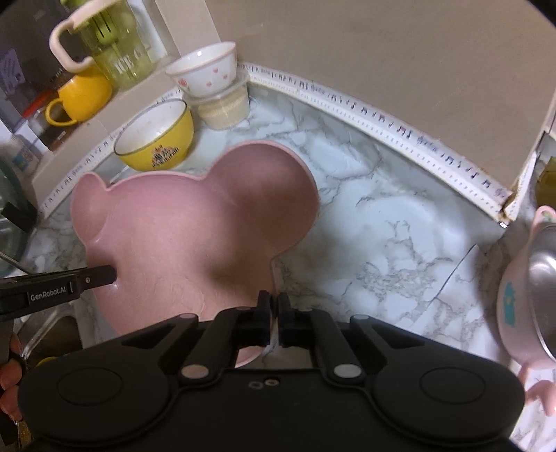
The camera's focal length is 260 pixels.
1. Work out how far point 389,113 is from the camera's viewpoint. In meters, please.
0.223 m
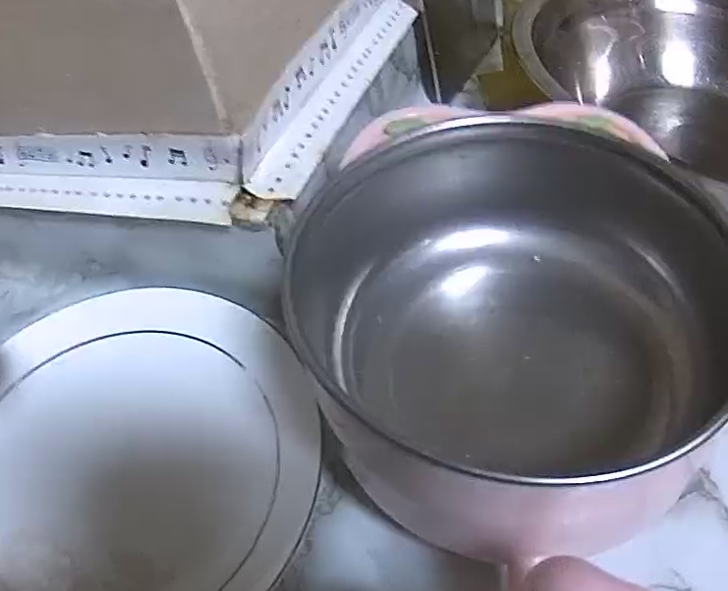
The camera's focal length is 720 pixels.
2. Work out how far point 695,522 is from the camera's viewpoint. In meters, please.
0.204 m
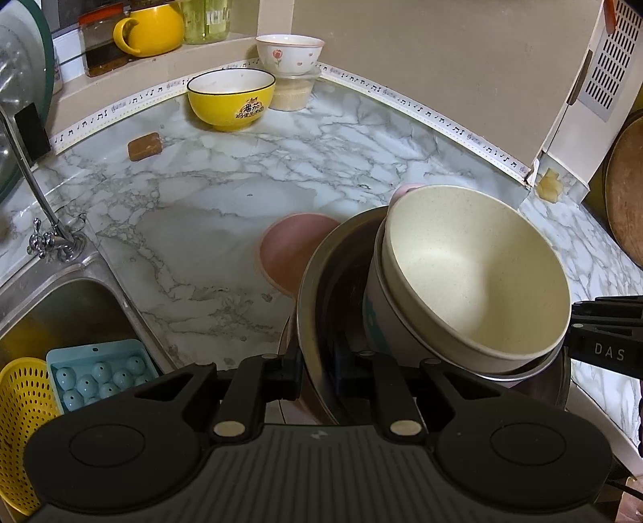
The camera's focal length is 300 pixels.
3. Work out how far point 287,304 is from the camera's viewpoint. In meters, please.
0.251 m
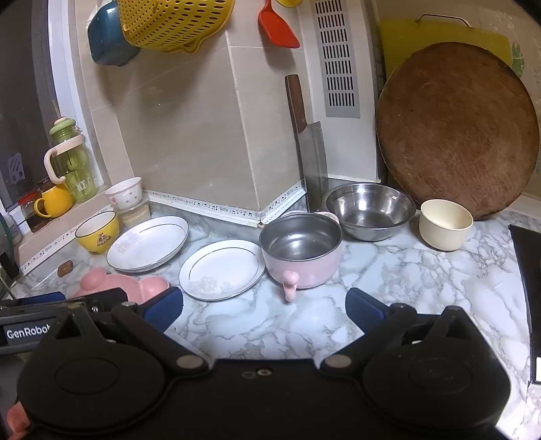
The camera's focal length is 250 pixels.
4. Work out how far point 262,75 is from the camera's viewpoint. In meters, please.
0.371 m
